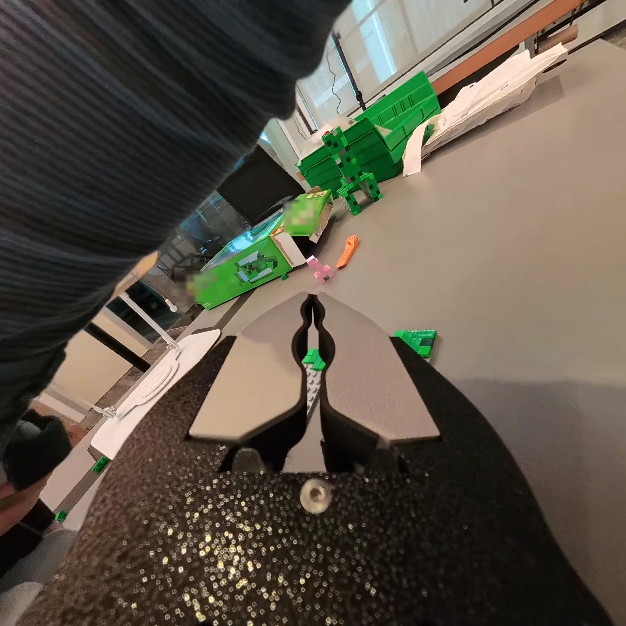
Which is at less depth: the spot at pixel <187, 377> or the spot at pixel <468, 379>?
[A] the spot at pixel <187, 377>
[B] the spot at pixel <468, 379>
A
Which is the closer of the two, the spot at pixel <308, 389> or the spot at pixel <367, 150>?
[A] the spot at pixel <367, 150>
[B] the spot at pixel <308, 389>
B
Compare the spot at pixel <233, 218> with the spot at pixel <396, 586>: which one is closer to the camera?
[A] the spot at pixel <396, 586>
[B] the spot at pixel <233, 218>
A
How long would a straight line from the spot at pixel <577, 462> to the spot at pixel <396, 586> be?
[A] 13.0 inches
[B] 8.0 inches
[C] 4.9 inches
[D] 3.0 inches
C
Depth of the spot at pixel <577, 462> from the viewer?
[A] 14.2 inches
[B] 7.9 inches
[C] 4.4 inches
C
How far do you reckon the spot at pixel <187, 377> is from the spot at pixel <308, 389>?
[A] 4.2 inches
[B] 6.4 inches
B
